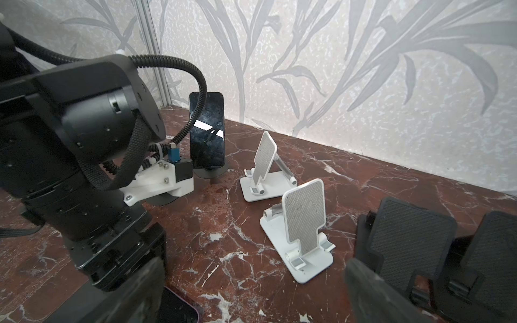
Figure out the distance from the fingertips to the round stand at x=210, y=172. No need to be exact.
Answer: About 34 cm.
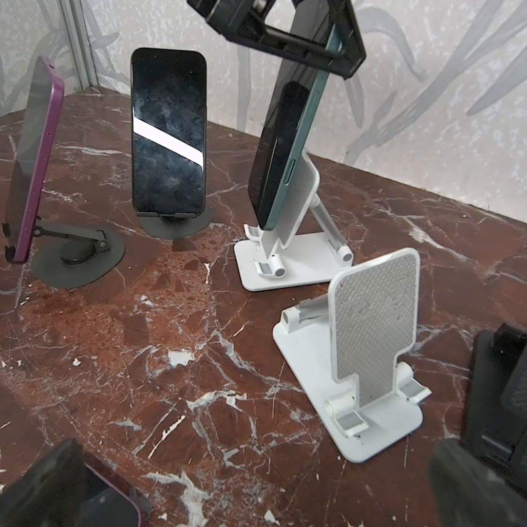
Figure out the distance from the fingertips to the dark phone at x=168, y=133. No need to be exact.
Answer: About 30 cm.
